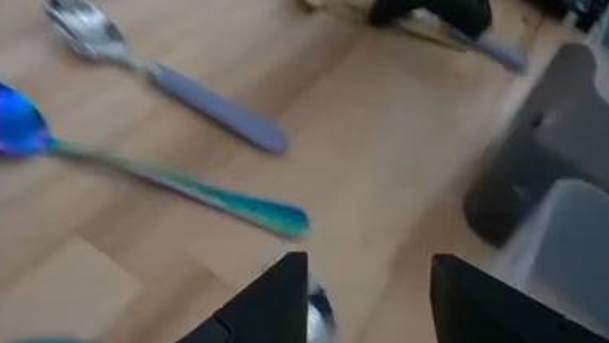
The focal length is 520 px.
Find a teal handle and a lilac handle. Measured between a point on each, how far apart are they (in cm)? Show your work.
Teal handle: pixel (278, 217), depth: about 28.7 cm
Lilac handle: pixel (181, 87), depth: about 31.4 cm
Difference across the image: about 9.8 cm
Depth difference = 31.4 - 28.7 = 2.7 cm
Straight-line distance = sqrt(difference across the image^2 + depth difference^2) = sqrt(9.8^2 + 2.7^2) = 10.2 cm
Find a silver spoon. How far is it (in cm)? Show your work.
Location: (92, 34)
Edge pixels: (45, 3), (272, 153)
Apparent span = sqrt((272 - 45)^2 + (153 - 3)^2) = 272 px
Real span: about 15.9 cm
Distance = focal length * real span / apparent span = 520 * 15.9 / 272 = 30.4 cm
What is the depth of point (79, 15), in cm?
30.4
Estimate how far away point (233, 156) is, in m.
0.306
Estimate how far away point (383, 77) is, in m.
0.404
